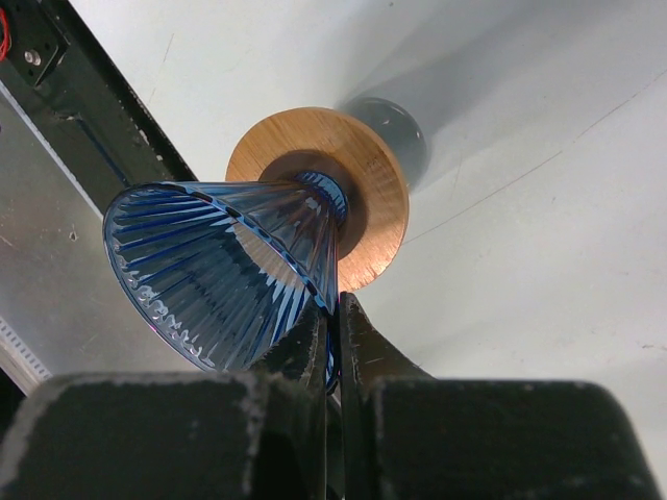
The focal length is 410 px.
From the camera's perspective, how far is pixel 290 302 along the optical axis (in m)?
0.183

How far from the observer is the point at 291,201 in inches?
5.99

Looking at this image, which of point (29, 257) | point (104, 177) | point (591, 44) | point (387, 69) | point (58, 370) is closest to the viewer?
point (591, 44)

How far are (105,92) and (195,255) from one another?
0.321 metres

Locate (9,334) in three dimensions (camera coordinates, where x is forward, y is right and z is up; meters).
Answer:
(0.657, -0.535, -0.134)

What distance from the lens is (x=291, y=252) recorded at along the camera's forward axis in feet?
0.379

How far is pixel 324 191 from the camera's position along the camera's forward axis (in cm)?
19.6

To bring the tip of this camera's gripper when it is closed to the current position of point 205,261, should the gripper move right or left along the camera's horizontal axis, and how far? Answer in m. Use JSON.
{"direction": "left", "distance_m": 0.056}

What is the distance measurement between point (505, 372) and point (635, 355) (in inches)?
4.02

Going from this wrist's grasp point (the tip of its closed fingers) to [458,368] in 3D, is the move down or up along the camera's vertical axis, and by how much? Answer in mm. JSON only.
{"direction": "down", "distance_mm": 95}

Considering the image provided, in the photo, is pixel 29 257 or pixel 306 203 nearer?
pixel 306 203

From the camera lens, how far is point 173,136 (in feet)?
1.290

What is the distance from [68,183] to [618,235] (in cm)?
54.7

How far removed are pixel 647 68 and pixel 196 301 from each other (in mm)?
301

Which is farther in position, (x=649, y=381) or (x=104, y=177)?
(x=104, y=177)

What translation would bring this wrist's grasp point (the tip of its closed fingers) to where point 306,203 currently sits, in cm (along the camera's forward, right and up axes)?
(1.6, -1.1, 3.7)

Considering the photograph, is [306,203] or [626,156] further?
[626,156]

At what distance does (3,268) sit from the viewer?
22.86 inches

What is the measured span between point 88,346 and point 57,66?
382 mm

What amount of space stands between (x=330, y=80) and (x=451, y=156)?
0.369ft

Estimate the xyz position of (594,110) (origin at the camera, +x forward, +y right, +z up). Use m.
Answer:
(0.272, 0.173, 0.096)

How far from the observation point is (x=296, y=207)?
0.152 m

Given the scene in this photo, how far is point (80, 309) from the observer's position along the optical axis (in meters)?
0.557

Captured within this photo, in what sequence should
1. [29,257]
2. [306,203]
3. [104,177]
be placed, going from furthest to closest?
[29,257] > [104,177] > [306,203]

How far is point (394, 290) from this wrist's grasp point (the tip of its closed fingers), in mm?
237

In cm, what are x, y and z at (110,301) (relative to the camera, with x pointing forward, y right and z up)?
(52.6, -29.5, -6.4)

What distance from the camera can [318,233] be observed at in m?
0.152
